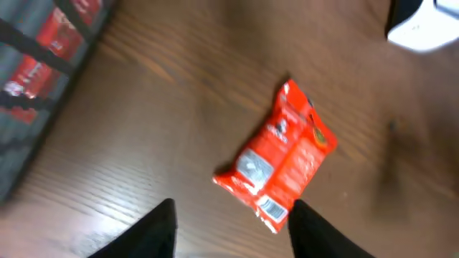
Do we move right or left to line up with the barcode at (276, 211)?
Right
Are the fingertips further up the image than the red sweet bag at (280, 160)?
No
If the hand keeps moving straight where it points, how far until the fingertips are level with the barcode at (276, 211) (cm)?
14.8 cm
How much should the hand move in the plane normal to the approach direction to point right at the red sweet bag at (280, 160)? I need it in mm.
60 mm right, 89 mm down
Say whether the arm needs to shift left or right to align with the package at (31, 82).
Left
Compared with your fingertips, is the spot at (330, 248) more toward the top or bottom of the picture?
Bottom
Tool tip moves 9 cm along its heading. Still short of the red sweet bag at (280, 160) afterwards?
Yes
